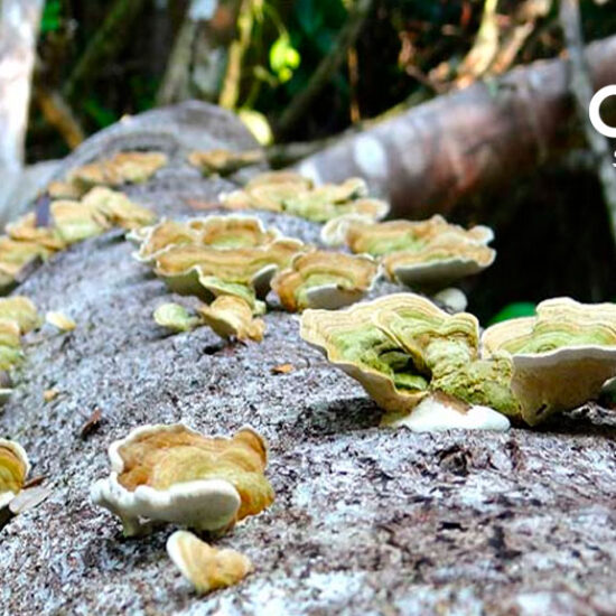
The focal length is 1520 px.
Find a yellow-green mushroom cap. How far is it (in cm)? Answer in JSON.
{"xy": [185, 478], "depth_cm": 52.8}
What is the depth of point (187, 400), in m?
0.657
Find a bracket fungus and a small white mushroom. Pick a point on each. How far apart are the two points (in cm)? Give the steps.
Bracket fungus: at (412, 356), depth: about 58.6 cm
Small white mushroom: at (206, 562), depth: about 50.8 cm
Gap across the image: about 9.9 cm
Depth gap = 58.6 - 50.8 = 7.8 cm
Total distance = sqrt(gap across the image^2 + depth gap^2) = sqrt(9.9^2 + 7.8^2) = 12.6 cm
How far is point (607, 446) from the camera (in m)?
0.577
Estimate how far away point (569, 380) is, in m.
0.568
